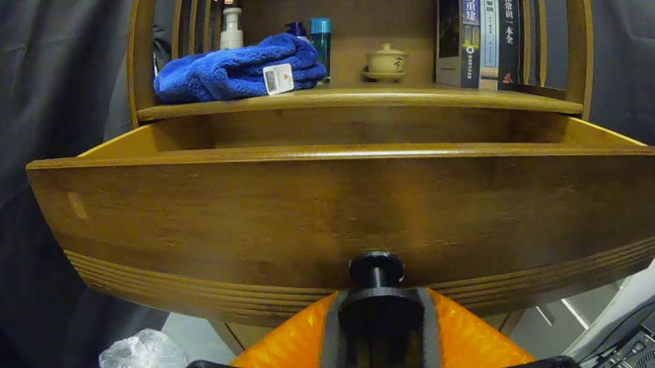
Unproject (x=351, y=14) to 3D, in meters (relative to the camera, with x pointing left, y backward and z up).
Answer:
(-0.037, -0.610, 0.468)

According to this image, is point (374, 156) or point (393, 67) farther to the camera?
point (393, 67)

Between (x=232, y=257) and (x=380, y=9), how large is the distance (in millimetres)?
708

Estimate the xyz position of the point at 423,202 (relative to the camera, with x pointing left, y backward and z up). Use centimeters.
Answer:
(-4.3, -13.0, -1.0)

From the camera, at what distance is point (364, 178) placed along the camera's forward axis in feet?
0.416

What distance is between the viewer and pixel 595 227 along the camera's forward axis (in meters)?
0.131

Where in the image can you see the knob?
[376,276]

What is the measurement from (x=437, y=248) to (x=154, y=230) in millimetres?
162

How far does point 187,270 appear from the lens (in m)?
0.166

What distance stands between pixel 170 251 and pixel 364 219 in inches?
4.79

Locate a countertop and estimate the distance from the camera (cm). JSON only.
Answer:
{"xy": [376, 100], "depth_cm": 28.3}

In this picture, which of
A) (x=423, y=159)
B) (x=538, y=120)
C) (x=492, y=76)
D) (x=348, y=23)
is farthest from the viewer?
(x=348, y=23)

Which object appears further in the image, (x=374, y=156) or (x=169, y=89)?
(x=169, y=89)

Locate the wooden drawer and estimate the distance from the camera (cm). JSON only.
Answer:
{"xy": [200, 220], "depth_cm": 14.6}

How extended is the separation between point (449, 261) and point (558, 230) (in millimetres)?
71

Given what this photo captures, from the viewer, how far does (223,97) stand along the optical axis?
0.298 m

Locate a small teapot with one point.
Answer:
(385, 61)

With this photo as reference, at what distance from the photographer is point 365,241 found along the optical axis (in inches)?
5.61

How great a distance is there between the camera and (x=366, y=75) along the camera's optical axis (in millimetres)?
640

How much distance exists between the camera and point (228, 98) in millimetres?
302

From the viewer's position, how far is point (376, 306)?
0.112 metres

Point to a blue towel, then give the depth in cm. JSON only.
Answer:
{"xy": [237, 70], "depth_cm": 29.7}
